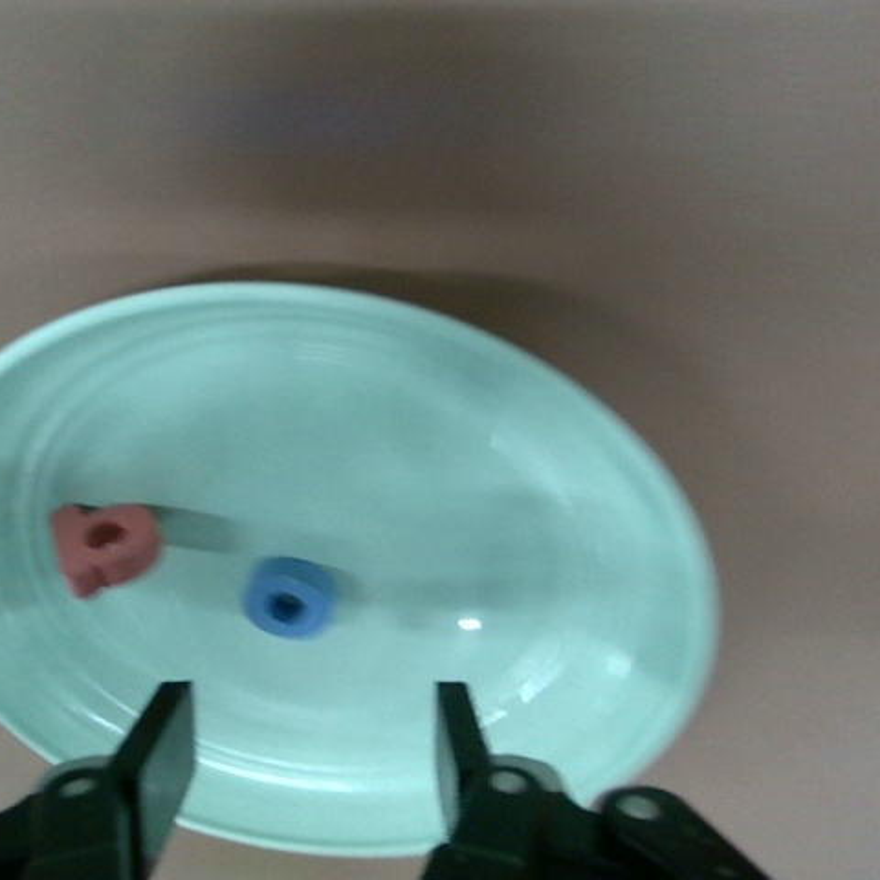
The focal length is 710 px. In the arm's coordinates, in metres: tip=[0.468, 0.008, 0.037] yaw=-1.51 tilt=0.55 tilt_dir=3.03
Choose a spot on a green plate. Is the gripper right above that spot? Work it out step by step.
Green plate: at (536, 477)
Spot straight below the gripper: (333, 596)
Gap right in the image ≈ 0.050 m
Gap up in the image ≈ 0.041 m
Image right, in the arm's axes = (cos(yaw), sin(yaw)) = (cos(-1.51), sin(-1.51)) = (0.061, -0.998)
Image up, in the arm's axes = (-sin(yaw), cos(yaw)) = (0.998, 0.061)
Move = gap right · image right + gap up · image up = 0.050 · (0.061, -0.998) + 0.041 · (0.998, 0.061) = (0.044, -0.047) m
Goal = tip + move = (0.468, 0.008) + (0.044, -0.047) = (0.512, -0.039) m
Length of the move = √(0.044² + (-0.047)²) = 0.064 m
Lined up (within 0.02 m)? 0.064 ≥ 0.02, so no
